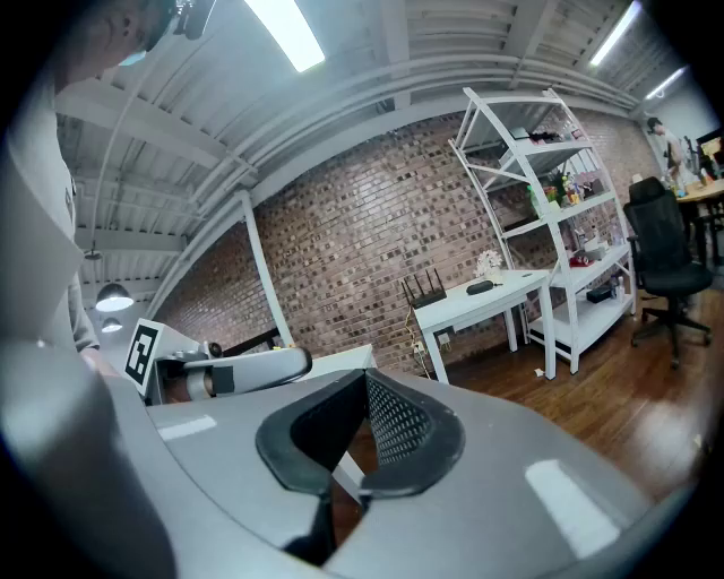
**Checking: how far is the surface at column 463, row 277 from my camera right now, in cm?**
approx. 130.4 centimeters

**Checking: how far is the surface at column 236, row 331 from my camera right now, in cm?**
approx. 193.6 centimeters

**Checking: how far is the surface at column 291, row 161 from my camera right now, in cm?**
approx. 155.0 centimeters

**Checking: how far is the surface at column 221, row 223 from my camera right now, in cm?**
approx. 179.3 centimeters

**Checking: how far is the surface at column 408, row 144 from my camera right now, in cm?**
approx. 128.6 centimeters

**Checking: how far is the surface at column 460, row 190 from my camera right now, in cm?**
approx. 123.6 centimeters

